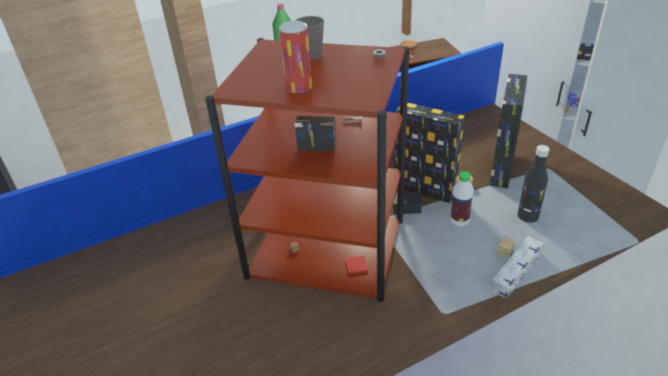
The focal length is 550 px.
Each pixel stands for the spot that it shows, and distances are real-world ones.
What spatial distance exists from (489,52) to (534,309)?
1096 mm

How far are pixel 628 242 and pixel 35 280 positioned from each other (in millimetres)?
1584

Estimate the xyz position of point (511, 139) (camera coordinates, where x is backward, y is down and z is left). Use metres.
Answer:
(-1.572, -0.139, -0.507)

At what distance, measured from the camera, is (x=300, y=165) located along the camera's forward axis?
1207 mm

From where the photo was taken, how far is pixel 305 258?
4.804 ft

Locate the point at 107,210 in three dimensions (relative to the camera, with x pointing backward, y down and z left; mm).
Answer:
(-1530, 61, 628)

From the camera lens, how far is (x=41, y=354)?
4.193ft

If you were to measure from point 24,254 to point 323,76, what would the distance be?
0.961 m

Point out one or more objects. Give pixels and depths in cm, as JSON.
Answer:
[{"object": "cube", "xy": [505, 247], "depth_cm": 143.5}, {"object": "box", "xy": [508, 130], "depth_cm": 155.8}, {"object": "block", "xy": [409, 203], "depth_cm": 158.4}, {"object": "bottle", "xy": [461, 200], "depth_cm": 150.0}]

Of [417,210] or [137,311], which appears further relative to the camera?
[417,210]

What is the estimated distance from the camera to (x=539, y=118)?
253.8cm

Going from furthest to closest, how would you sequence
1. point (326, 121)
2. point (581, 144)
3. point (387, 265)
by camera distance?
point (581, 144) > point (387, 265) > point (326, 121)

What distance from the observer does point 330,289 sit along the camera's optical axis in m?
1.385

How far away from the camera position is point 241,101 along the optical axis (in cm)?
110.1

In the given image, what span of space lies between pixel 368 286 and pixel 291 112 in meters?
0.479

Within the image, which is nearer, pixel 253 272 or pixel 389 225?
pixel 253 272

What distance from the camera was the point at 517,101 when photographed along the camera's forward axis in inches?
59.79

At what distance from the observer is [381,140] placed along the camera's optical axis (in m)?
1.064
